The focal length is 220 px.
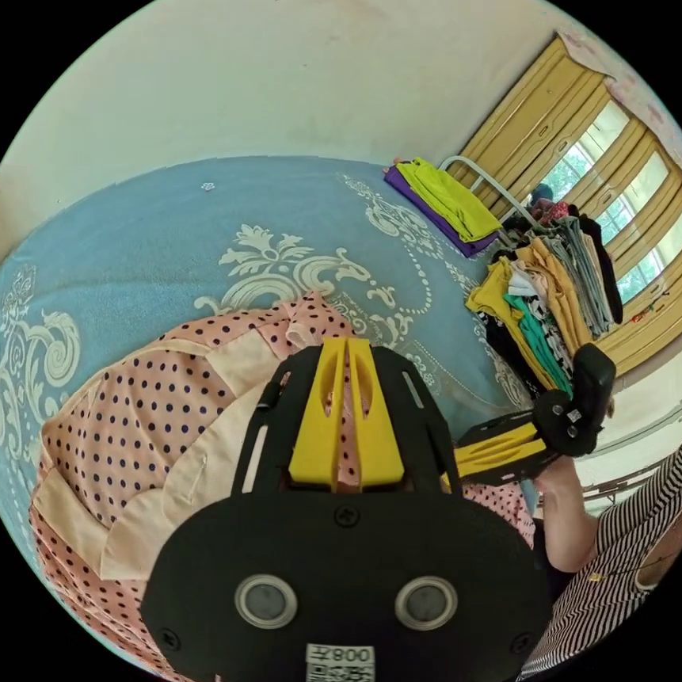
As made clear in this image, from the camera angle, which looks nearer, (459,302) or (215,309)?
(215,309)

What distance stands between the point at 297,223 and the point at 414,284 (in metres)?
0.208

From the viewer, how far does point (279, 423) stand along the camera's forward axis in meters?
0.075

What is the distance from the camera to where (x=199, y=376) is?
16.2cm

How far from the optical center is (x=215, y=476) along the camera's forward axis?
0.130 m

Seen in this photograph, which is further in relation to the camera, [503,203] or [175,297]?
[503,203]

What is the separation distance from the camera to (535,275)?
318 mm

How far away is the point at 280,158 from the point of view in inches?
15.72

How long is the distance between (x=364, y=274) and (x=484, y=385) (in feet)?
0.831

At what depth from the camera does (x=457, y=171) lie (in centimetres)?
92.0

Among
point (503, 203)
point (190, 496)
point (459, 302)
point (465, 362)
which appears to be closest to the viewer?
point (190, 496)

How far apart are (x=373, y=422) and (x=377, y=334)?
0.644 feet

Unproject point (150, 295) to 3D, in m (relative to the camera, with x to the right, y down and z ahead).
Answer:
(-0.190, -0.046, 0.171)

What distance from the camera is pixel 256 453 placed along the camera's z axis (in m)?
0.066

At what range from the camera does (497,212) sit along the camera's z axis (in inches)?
35.47

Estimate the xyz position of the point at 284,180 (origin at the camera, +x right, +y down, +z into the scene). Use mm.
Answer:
(-109, -307, 355)

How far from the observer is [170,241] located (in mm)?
205

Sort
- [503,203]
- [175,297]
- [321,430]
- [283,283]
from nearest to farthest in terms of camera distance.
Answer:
[321,430]
[175,297]
[283,283]
[503,203]

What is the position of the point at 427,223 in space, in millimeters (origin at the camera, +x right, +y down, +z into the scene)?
(229, -315, 522)

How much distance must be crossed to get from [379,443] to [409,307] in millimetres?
274

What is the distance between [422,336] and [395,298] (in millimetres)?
67

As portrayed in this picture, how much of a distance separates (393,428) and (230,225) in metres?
0.305
